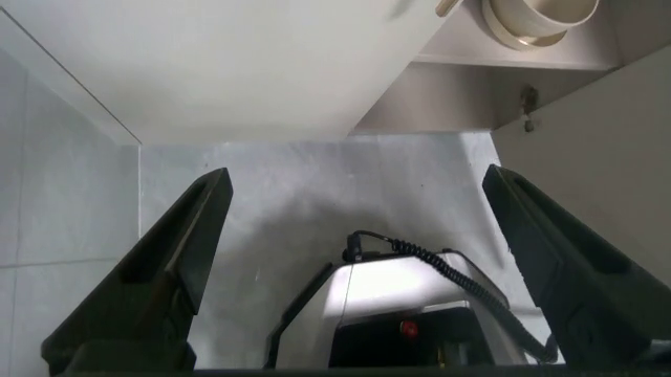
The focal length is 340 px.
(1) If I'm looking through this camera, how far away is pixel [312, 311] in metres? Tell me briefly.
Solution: About 0.562 m.
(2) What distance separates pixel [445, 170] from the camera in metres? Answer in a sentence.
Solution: Pixel [445, 170] sits about 0.941 m away.
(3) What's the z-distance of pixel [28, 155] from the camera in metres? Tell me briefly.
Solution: About 0.348 m.
